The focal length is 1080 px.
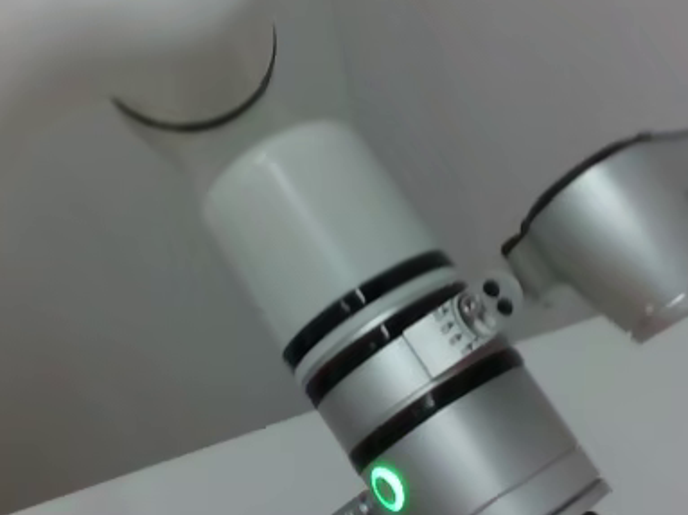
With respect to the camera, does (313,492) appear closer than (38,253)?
Yes

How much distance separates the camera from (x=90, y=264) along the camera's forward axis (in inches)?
61.42

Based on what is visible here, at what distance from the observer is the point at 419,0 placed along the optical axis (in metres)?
1.180

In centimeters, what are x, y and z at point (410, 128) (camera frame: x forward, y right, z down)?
(134.8, 8.2, -16.0)

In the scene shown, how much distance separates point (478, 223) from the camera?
1.227 metres

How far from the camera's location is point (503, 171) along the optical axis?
3.641 ft

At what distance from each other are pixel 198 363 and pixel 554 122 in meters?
0.845

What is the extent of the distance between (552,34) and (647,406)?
0.340 metres

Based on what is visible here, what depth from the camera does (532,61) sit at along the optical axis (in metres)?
0.964

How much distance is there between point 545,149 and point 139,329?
2.655 feet

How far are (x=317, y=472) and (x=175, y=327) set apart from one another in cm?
90.1

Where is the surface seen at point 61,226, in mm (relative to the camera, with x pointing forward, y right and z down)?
(1529, -388, -42)

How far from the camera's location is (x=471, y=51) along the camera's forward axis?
1.089 m

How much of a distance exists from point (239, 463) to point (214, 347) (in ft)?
2.849

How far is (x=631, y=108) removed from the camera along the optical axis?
833 millimetres

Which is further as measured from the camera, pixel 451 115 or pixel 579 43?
pixel 451 115

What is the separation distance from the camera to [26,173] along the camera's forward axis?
58.53 inches

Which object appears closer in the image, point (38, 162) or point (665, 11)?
point (665, 11)

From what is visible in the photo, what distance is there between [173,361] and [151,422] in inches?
4.58

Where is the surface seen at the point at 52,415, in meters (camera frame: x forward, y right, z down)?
(1.670, -0.439, 0.240)

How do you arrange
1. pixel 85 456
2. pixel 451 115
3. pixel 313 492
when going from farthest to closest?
pixel 85 456 → pixel 451 115 → pixel 313 492

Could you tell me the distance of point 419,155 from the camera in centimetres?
135.1

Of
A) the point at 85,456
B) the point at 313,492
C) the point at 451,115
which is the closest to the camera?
the point at 313,492
